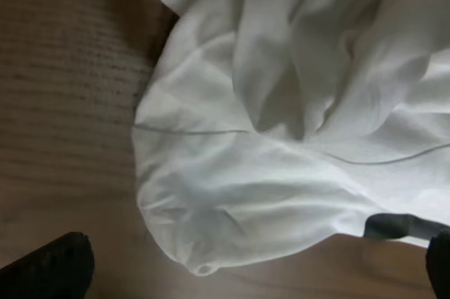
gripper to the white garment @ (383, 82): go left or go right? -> Confirmed: right.
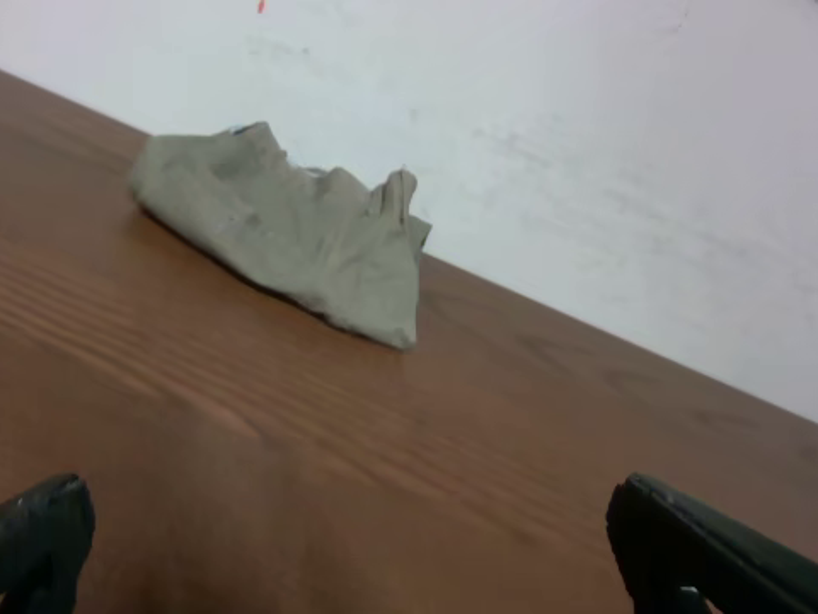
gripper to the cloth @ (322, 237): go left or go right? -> Confirmed: left.
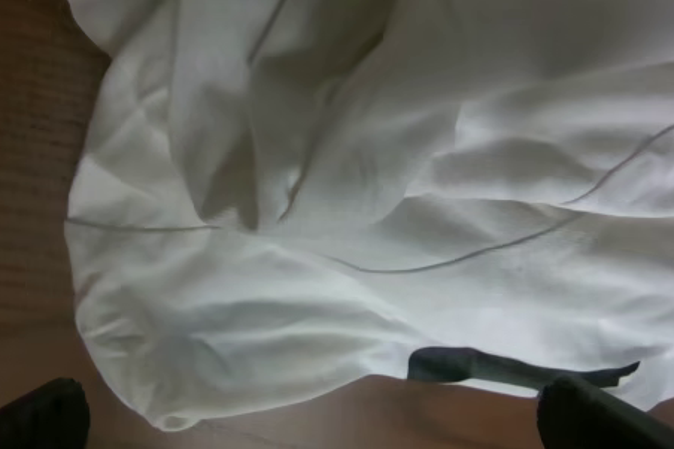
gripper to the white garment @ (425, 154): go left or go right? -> Confirmed: right.
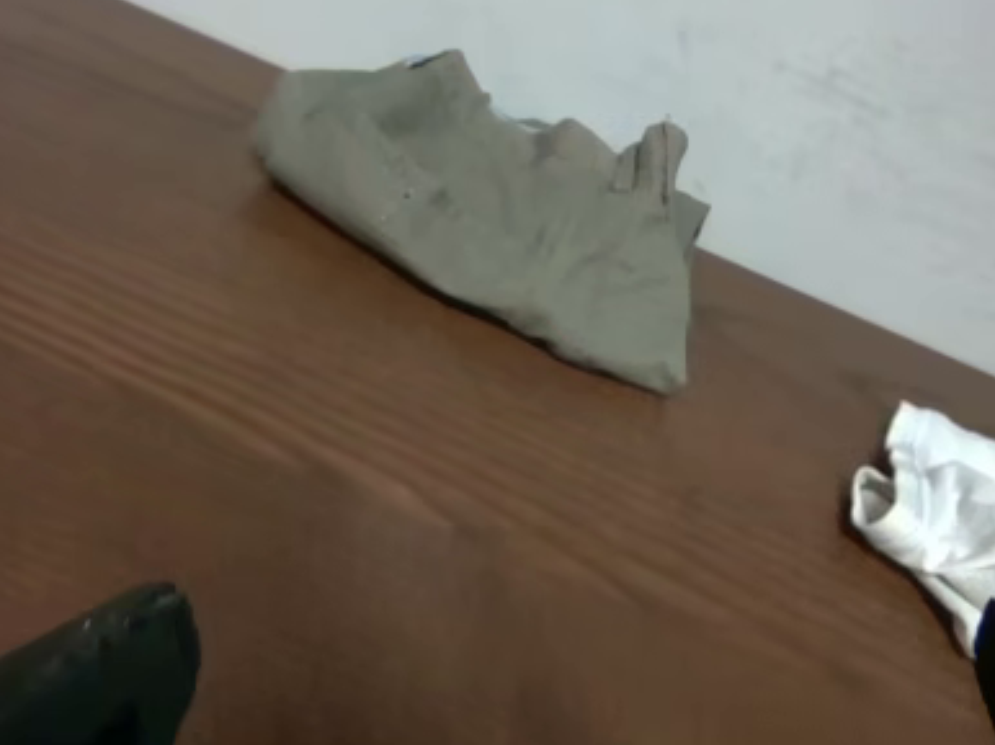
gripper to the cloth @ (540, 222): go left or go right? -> Confirmed: left.
